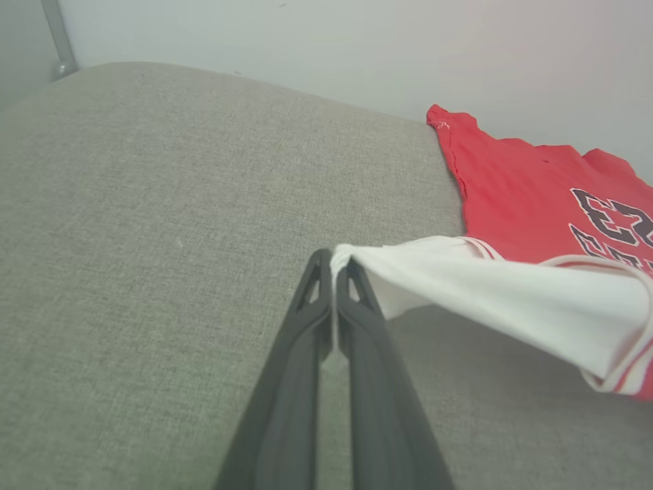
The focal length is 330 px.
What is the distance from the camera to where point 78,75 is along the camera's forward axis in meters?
0.338

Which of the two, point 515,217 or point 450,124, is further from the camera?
point 450,124

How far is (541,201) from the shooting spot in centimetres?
28.3

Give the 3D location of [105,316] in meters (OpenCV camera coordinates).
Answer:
(-0.105, 0.034, 0.165)

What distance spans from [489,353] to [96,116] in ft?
1.102

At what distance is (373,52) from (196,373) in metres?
0.490

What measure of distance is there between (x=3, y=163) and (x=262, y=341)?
219mm

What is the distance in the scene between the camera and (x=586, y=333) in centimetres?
10.4

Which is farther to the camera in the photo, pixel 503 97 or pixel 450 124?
pixel 503 97

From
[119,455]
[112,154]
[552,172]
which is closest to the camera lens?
[119,455]

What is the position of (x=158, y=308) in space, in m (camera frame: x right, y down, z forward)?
(-0.082, 0.031, 0.171)

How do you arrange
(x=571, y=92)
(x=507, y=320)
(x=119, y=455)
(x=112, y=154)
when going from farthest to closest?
(x=571, y=92) > (x=112, y=154) > (x=119, y=455) > (x=507, y=320)

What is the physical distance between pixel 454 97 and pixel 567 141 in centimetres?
21.4

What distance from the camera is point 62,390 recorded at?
0.145 metres

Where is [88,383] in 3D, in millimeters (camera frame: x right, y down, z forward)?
(-101, 59, 148)

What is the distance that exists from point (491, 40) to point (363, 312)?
528 mm

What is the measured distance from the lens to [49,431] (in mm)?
136

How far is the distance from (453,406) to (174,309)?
145 mm

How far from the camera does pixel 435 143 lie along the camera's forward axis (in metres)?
0.340

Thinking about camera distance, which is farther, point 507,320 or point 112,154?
point 112,154

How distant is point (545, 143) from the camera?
536 mm

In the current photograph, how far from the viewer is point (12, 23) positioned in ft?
1.469

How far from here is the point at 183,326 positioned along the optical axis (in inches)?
6.59
